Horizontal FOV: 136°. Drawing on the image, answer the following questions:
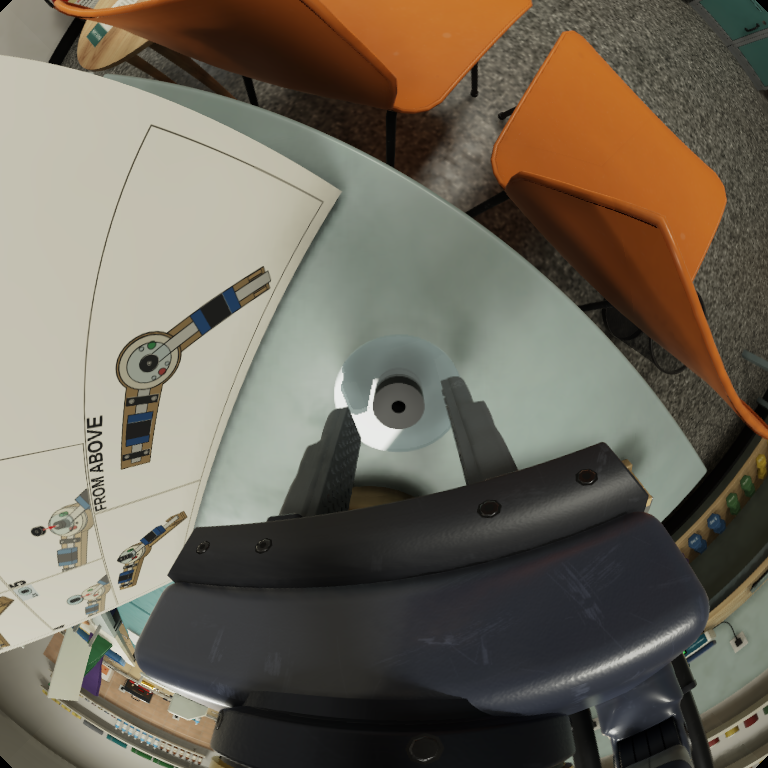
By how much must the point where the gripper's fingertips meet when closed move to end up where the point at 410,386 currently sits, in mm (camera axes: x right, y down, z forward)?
(5, -12, 0)

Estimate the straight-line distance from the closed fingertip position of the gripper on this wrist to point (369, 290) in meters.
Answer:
0.062

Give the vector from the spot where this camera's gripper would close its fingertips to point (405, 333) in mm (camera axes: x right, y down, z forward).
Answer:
(4, -39, 11)

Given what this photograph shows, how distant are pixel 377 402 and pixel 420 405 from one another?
2.1 cm

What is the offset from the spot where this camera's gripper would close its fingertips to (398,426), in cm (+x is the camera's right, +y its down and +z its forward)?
(0.0, 0.9, 0.9)

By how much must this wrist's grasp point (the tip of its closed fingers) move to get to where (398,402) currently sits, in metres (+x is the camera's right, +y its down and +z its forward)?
(0.000, -0.003, 0.017)

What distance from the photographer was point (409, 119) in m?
0.699

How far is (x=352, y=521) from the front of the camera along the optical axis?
0.214 ft

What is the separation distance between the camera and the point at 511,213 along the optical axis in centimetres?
79.6

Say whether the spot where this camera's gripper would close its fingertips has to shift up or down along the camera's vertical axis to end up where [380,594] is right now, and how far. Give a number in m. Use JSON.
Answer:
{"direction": "down", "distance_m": 0.022}

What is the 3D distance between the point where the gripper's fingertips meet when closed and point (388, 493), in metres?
0.077

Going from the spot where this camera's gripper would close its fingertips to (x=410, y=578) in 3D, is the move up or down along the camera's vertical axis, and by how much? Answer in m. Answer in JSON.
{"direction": "down", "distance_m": 0.021}

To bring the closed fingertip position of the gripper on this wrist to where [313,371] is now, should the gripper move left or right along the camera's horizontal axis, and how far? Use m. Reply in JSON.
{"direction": "left", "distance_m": 0.047}

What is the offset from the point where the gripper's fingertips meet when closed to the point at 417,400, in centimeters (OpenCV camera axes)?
(0.9, -0.5, 0.3)

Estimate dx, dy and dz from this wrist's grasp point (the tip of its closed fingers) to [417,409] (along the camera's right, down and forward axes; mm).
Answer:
(9, 0, 5)

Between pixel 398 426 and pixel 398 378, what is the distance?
0.025 m

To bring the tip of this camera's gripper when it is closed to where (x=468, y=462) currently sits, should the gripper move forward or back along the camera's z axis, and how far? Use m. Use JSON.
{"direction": "back", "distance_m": 0.065}

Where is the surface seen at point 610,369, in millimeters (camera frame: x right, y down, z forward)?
(142, -9, 167)

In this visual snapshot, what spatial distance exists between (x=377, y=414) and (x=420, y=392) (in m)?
0.024

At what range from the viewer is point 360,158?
13.1 cm
